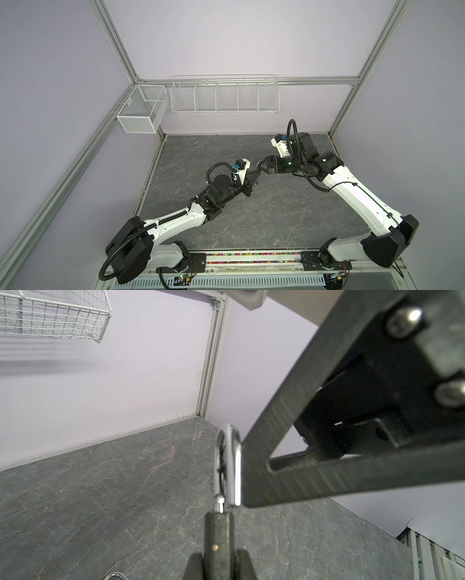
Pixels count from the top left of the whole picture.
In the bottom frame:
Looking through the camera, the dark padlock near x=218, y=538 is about 7.6 cm away.
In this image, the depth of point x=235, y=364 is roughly 74.4 cm.
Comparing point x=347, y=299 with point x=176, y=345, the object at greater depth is point x=176, y=345.
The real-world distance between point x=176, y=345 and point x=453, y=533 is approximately 85.7 cm.
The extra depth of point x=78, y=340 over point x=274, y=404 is 37.7 cm.
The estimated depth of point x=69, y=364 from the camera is 44.3 cm.
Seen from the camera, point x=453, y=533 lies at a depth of 54.0 cm.
